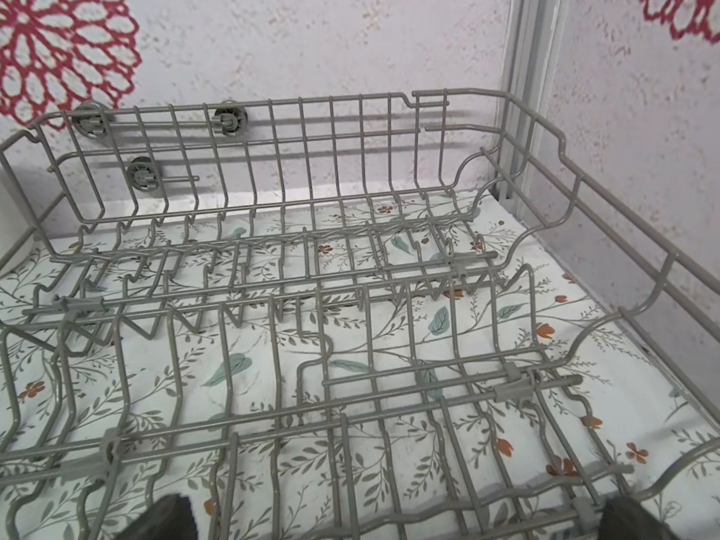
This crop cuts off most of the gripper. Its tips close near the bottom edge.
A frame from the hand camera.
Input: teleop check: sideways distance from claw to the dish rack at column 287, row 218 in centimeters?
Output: 11.9 to the left
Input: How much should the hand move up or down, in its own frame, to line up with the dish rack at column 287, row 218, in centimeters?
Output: 5.4 down
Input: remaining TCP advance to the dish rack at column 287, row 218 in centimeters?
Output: 35.7
